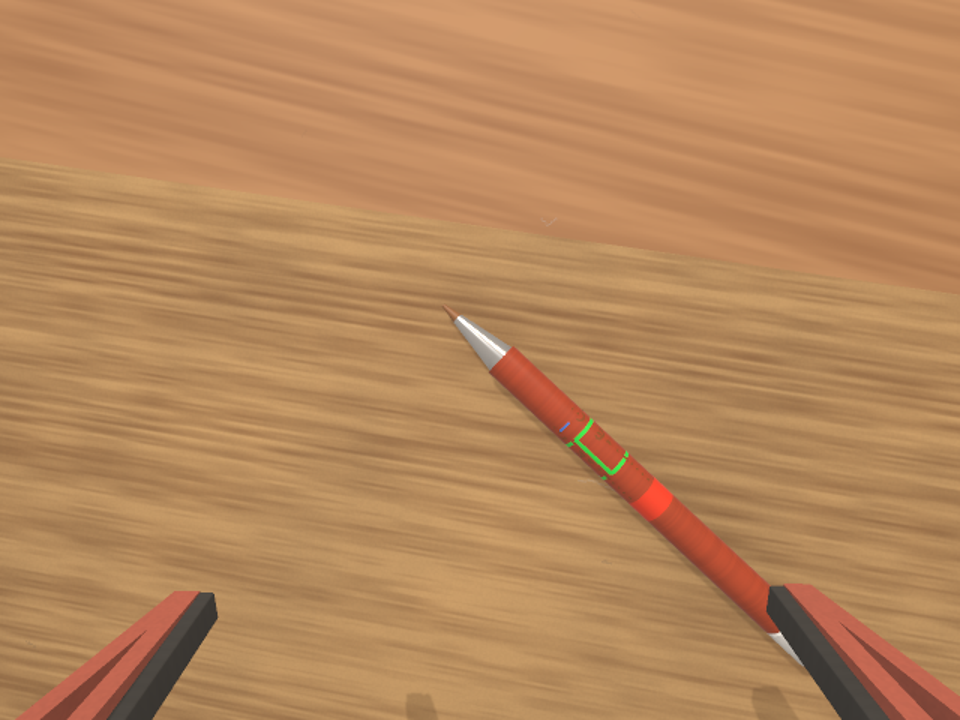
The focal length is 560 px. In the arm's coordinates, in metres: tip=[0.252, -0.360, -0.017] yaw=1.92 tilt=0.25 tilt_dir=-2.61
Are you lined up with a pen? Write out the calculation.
Pen: pixel (624, 474)
Spot straight below the gripper: (500, 486)
Offset right in the picture ≈ 0.035 m
Offset up in the picture ≈ 0.006 m
Picture right, in the arm's axes = (cos(yaw), sin(yaw)) = (cos(1.92), sin(1.92)) = (-0.342, 0.940)
Picture up, in the arm's axes = (-sin(yaw), cos(yaw)) = (-0.940, -0.342)
Move = offset right × picture right + offset up × picture up = 0.035 × (-0.342, 0.940) + 0.006 × (-0.940, -0.342) = (-0.018, 0.031) m
Target = tip + move = (0.252, -0.360) + (-0.018, 0.031) = (0.234, -0.329) m
Distance to move = √((-0.018)² + 0.031²) = 0.036 m
Lined up (within 0.02 m)? 0.036 ≥ 0.02, so no
